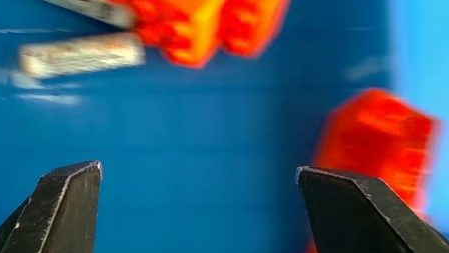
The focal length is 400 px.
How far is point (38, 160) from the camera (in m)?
0.169
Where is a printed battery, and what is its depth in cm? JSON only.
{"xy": [119, 50], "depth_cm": 16.6}
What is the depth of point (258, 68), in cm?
17.6
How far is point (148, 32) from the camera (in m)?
0.165
